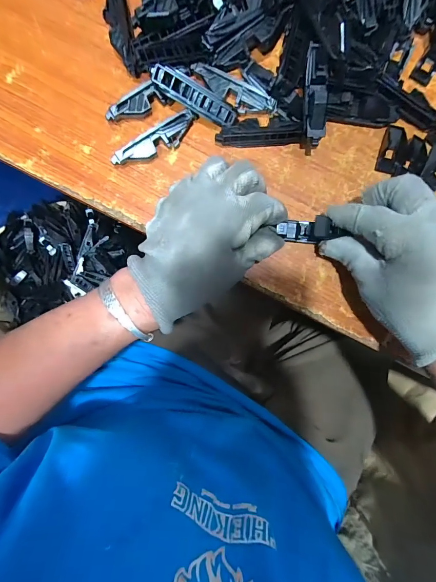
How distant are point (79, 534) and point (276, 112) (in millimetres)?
343

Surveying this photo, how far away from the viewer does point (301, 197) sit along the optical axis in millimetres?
284

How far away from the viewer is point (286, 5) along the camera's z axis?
251 millimetres

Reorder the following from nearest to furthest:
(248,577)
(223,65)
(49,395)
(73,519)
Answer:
(73,519) < (248,577) < (49,395) < (223,65)

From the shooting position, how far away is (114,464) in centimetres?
21.9

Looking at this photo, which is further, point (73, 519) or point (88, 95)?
point (88, 95)

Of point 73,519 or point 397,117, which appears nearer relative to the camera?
point 73,519

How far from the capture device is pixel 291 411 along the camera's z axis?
407mm

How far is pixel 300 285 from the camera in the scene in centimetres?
28.3

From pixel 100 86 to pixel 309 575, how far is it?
42.0 cm

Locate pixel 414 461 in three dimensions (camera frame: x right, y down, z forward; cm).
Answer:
(27.8, 24.1, 43.1)

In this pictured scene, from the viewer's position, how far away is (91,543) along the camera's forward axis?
0.561 ft

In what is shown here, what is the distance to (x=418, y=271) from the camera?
0.202 metres

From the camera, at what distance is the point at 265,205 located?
0.756ft

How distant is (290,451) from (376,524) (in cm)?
19.6

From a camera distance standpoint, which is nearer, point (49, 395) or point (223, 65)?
point (49, 395)

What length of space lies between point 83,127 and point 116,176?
2.14 inches

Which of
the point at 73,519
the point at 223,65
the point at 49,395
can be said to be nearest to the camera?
the point at 73,519

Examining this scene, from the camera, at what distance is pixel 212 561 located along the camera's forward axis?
0.199m

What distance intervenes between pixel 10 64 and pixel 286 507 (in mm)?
462

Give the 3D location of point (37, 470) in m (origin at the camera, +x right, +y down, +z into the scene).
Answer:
(-0.113, 0.112, 0.191)

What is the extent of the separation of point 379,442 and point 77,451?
0.467 meters

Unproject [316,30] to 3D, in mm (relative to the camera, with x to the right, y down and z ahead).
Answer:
(80, -212, 248)
